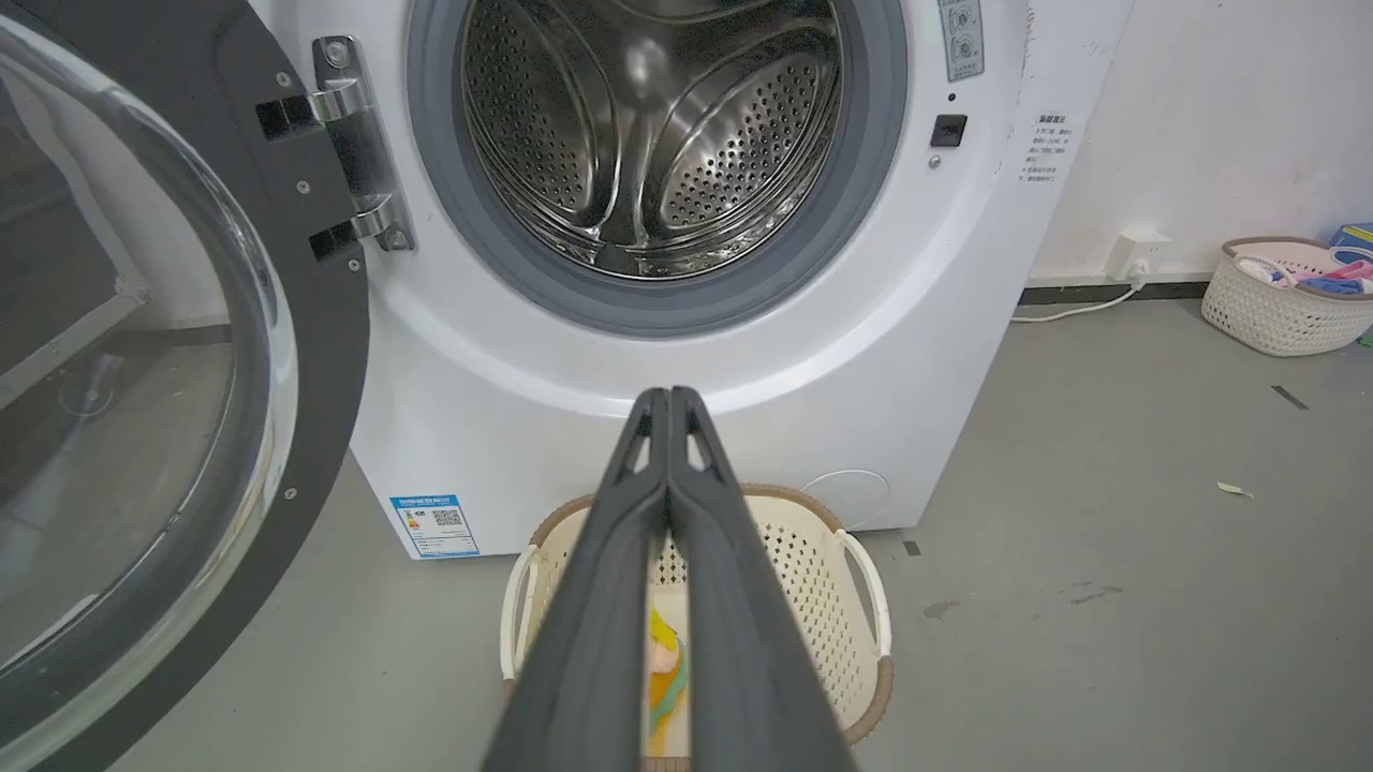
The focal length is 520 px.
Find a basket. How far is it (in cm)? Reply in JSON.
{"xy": [812, 550], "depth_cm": 52.1}
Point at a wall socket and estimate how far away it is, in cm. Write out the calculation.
Location: (1141, 245)
Endpoints: (1123, 281), (1149, 230)
Size in pixels = √((1149 - 1123)² + (281 - 230)²) = 57 px
True size ≈ 10.4 cm
Depth = focal length × true size / size in pixels = 520 × 10.4 / 57 = 94.9 cm
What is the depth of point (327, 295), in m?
0.328
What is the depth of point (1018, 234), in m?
0.398
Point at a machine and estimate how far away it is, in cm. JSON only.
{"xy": [416, 221], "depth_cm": 38.5}
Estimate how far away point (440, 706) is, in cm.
51.1
